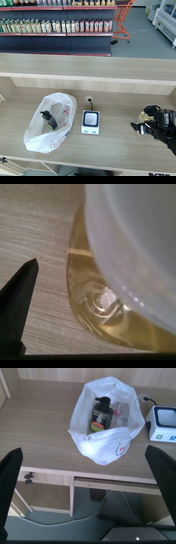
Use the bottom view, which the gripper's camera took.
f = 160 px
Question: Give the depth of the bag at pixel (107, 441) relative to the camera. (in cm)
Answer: That's 43.6 cm.

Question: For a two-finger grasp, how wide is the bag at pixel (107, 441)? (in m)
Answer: Looks like 0.220 m.

